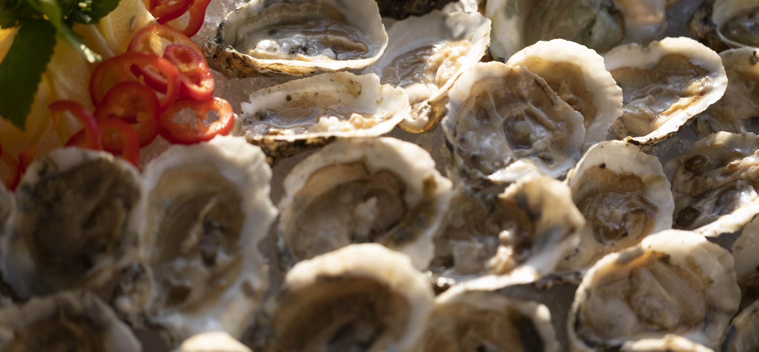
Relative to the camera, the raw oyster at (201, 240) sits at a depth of 27.8 centimetres.
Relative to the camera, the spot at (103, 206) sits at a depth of 26.9 centimetres.
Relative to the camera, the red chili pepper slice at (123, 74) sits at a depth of 31.5 centimetres.
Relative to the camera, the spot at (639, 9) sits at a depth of 39.0 centimetres.
